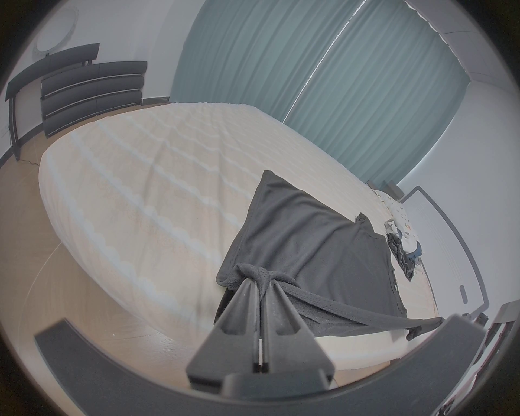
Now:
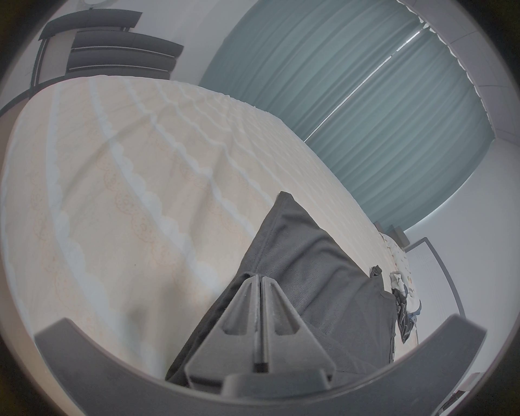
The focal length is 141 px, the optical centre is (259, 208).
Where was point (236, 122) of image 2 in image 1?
[220, 126]
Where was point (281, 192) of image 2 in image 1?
[264, 171]
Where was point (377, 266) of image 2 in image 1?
[360, 213]
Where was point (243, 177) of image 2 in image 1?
[237, 167]
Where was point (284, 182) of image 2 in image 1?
[267, 164]
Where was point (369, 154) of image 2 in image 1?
[347, 119]
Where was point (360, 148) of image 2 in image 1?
[337, 115]
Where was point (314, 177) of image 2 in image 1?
[293, 153]
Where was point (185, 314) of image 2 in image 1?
[226, 237]
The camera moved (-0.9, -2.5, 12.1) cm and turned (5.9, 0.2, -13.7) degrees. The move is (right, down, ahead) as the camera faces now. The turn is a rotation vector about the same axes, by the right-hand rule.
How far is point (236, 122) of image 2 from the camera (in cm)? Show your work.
Match in image 1: (220, 126)
Lens distortion: too large to triangulate
Depth ≈ 36.2 cm
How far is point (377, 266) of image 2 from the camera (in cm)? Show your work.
Match in image 1: (360, 213)
Lens distortion: too large to triangulate
Depth ≈ 36.7 cm
